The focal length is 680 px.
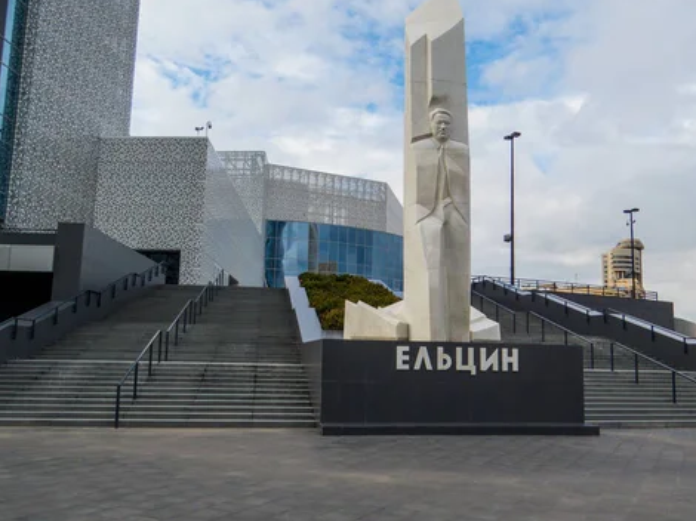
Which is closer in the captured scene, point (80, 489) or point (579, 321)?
point (80, 489)

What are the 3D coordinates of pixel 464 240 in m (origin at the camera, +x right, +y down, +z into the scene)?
(2.18, -0.37, 12.72)

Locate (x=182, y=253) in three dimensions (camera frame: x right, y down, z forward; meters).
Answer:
(-7.68, -0.31, 32.12)

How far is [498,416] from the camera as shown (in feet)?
38.1

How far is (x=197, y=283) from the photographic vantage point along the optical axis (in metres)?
31.4

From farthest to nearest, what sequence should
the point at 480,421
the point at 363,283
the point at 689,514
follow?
the point at 363,283, the point at 480,421, the point at 689,514

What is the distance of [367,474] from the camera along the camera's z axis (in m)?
7.62

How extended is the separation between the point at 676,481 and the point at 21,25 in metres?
28.7

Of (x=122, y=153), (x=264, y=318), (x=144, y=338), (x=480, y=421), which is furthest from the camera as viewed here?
(x=122, y=153)

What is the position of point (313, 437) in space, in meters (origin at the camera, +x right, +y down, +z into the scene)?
(-0.54, 2.79, 10.80)

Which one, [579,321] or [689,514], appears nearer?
[689,514]

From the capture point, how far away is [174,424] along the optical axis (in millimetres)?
11859

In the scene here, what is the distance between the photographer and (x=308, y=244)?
51.6m

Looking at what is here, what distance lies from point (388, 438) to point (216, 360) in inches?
242

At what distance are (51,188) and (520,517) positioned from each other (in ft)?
90.8

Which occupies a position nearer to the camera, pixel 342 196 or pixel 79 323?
pixel 79 323

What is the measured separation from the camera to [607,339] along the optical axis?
21723mm

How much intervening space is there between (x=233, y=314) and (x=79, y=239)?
5069 millimetres

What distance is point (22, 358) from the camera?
15340mm

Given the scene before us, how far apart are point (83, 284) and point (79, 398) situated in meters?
7.63

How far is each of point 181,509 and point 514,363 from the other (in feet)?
24.2

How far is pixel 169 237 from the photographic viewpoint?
106ft

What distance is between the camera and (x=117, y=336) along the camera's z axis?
17636mm
